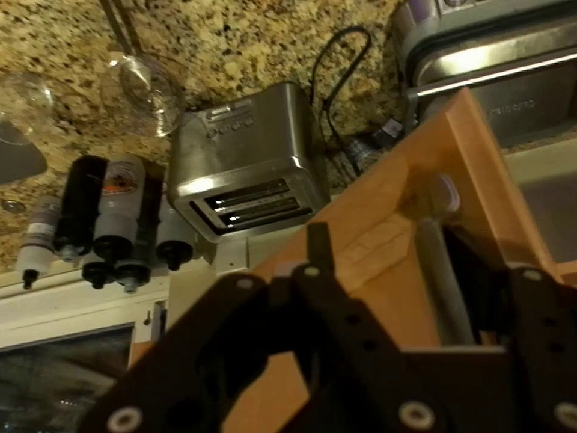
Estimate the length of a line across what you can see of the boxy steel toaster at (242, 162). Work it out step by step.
Actual size ≈ 24.5 cm
Edges: (224, 104), (265, 232)
Apparent size = √((265 - 224)² + (232 - 104)²) = 134 px
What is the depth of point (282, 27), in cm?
71.6
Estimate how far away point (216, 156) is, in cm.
74.0
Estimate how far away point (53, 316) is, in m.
1.029
